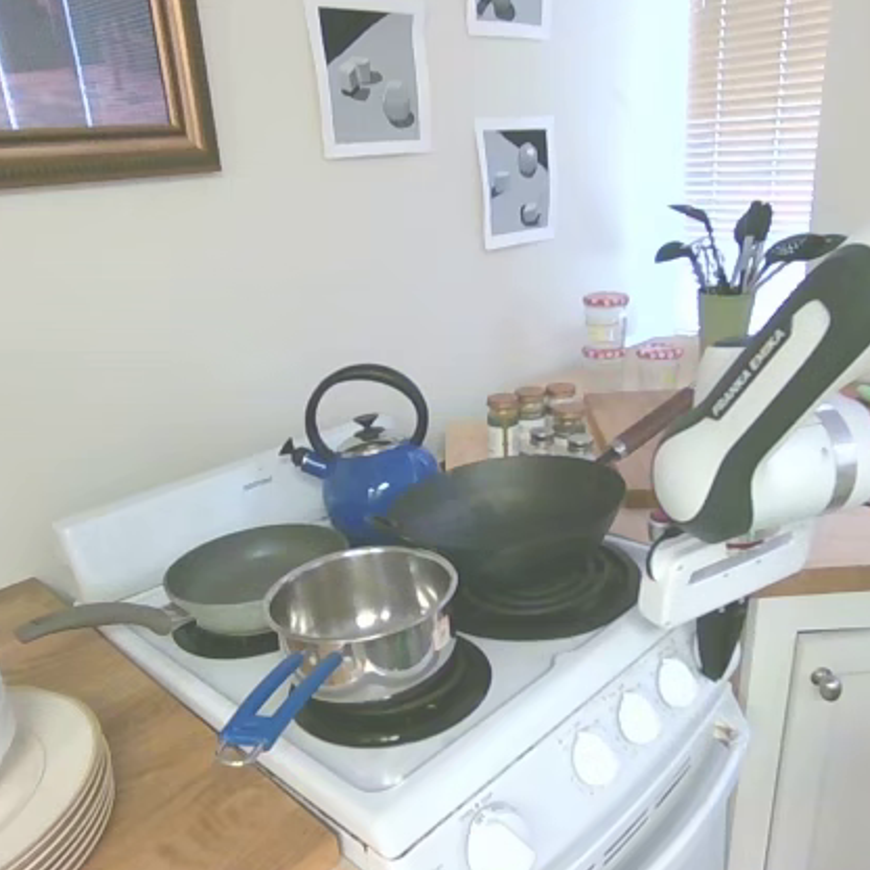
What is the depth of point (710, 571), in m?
0.752
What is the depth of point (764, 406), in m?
0.535
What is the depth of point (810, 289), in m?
0.496
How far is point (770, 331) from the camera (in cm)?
52.5
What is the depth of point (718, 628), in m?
0.794
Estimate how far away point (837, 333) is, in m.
0.481
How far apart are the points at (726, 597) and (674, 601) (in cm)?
7.0
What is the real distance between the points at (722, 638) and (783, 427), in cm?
33.5
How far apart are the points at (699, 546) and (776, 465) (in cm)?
16.1
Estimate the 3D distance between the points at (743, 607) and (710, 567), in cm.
8.6
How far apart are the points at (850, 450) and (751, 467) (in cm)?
9.9
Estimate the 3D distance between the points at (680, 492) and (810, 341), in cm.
14.9
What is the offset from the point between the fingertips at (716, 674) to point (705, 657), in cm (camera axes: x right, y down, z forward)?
-1.4, -1.9, -1.1
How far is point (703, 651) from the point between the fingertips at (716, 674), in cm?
3.3
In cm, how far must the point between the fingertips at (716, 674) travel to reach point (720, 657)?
3.3
